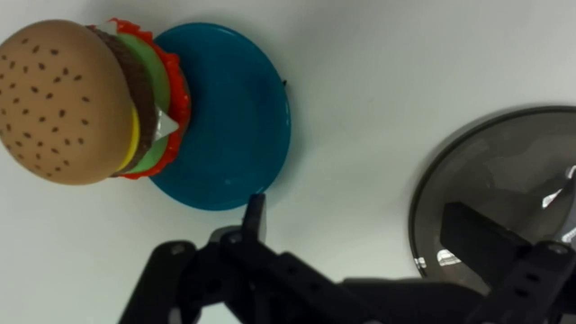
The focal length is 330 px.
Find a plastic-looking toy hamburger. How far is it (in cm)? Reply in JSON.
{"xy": [95, 100], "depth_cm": 12.4}
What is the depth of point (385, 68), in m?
0.160
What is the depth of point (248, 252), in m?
0.108
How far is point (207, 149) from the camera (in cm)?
18.6
